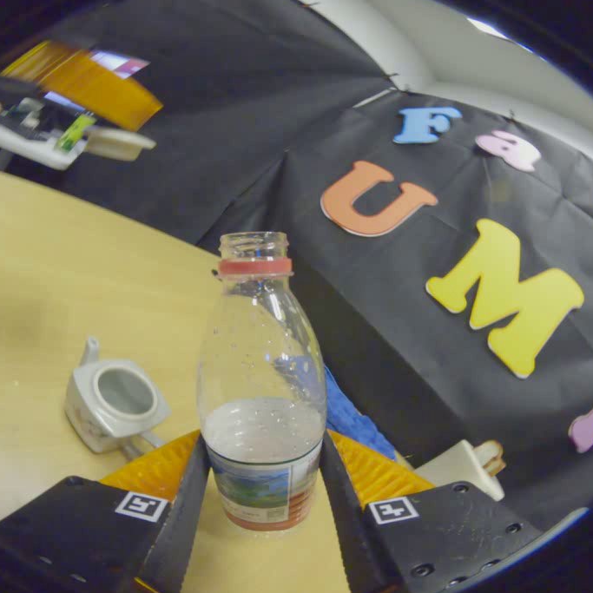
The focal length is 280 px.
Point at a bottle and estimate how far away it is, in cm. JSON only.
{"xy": [259, 373], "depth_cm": 10.4}
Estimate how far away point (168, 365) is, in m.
0.357
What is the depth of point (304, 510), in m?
0.127
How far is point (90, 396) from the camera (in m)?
0.157
